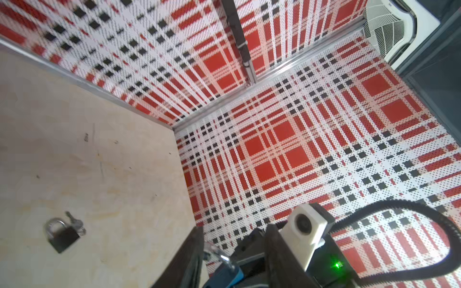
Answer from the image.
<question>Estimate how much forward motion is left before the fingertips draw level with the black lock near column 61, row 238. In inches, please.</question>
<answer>Around 4.9 in to go.</answer>
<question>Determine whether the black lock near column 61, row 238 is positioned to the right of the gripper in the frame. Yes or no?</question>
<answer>no</answer>
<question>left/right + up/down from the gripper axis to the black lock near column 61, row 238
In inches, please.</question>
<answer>Move the gripper 11.7 in left and 7.0 in down.</answer>
